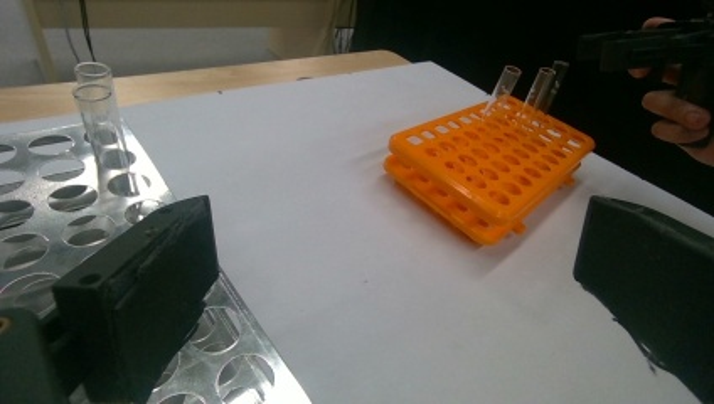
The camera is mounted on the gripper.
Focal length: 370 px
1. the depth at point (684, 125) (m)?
0.331
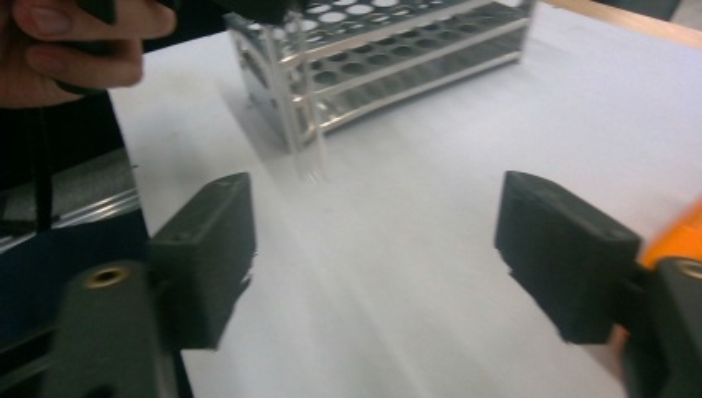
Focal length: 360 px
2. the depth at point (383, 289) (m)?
0.192
